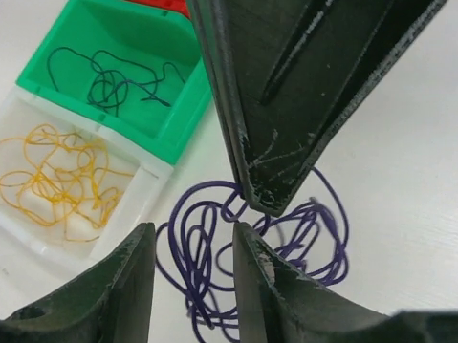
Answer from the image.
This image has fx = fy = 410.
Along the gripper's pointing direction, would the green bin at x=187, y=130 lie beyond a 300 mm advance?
no
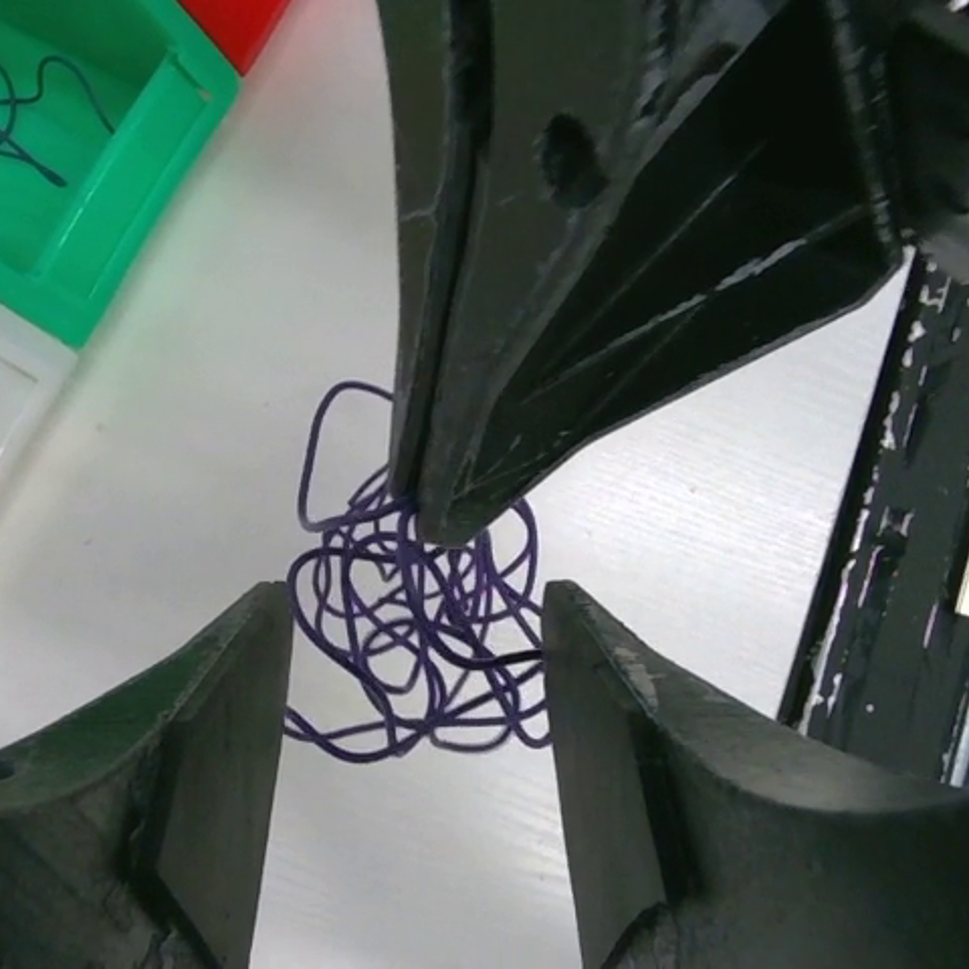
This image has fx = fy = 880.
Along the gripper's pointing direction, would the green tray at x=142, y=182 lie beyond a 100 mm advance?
yes
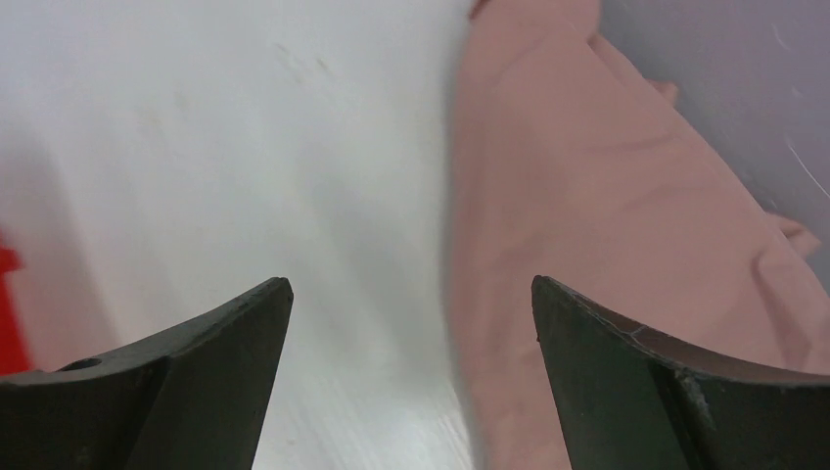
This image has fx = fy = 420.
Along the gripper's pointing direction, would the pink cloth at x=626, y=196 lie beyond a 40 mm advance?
yes
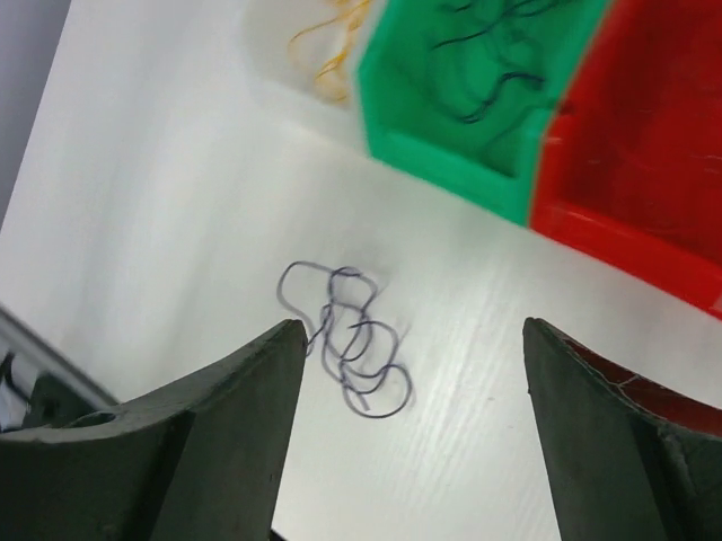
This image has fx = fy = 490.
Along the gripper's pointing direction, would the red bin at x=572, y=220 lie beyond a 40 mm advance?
yes
